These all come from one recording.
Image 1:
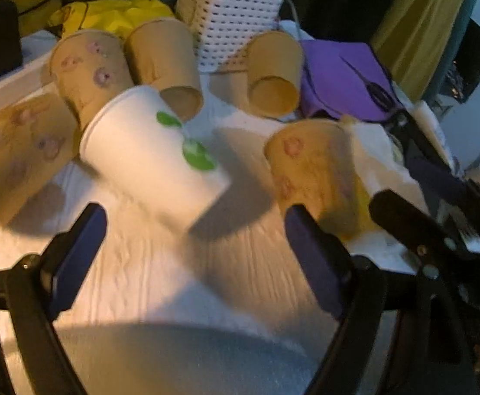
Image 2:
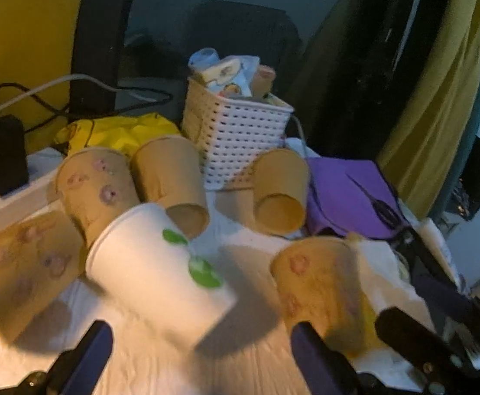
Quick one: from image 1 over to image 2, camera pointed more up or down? up
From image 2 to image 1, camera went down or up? down
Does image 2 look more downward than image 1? no
